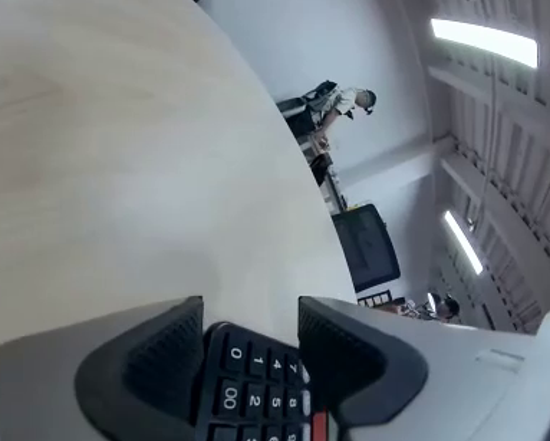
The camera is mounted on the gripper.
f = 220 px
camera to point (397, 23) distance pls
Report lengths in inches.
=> 79.0 inches
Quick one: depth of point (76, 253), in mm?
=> 79 millimetres
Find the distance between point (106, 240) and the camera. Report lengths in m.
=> 0.096 metres
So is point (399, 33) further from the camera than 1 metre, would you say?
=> yes
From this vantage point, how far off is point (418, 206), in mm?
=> 4265 millimetres
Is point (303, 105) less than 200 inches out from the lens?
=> yes
